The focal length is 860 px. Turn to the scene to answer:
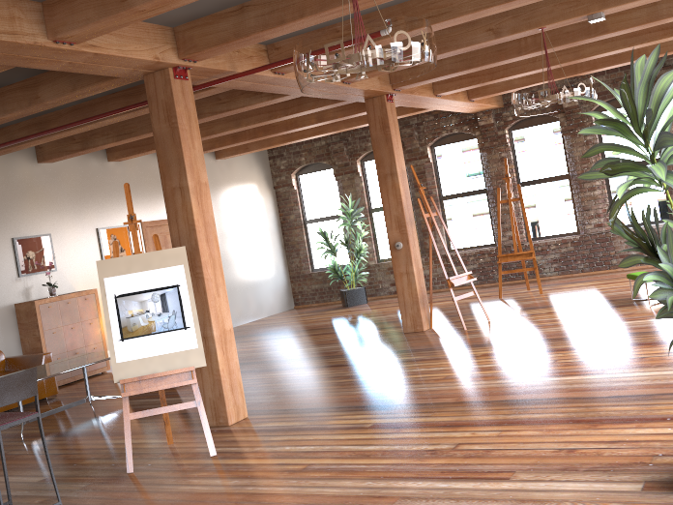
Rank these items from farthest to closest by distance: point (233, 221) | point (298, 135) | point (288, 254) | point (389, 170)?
point (288, 254)
point (233, 221)
point (298, 135)
point (389, 170)

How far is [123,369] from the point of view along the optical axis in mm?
6315

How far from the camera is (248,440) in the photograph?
21.7ft

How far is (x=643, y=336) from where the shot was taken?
8403mm

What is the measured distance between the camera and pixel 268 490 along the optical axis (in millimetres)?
5240

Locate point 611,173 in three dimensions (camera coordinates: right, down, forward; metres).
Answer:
(1.24, -0.36, 3.98)

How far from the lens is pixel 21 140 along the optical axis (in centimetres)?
917

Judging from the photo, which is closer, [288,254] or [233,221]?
[233,221]

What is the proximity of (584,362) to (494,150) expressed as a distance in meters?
8.29

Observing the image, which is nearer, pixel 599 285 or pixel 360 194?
pixel 599 285

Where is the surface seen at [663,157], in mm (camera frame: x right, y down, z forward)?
(1514, -443, 4085)

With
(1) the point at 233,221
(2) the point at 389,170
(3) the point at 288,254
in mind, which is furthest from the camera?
(3) the point at 288,254

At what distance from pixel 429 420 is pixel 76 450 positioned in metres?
3.05

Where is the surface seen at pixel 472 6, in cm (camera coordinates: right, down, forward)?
(116, -210, 739)

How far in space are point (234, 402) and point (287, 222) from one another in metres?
10.4

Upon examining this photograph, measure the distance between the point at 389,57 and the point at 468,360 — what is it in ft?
15.4

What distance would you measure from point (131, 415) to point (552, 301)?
7.37 m

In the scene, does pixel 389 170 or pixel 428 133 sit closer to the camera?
pixel 389 170

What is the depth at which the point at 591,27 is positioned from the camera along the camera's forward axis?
9.79 meters

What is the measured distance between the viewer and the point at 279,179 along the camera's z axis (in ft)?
57.3

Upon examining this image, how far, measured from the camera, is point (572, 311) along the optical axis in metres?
10.8

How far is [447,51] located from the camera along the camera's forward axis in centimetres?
906

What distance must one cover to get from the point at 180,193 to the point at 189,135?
0.50m
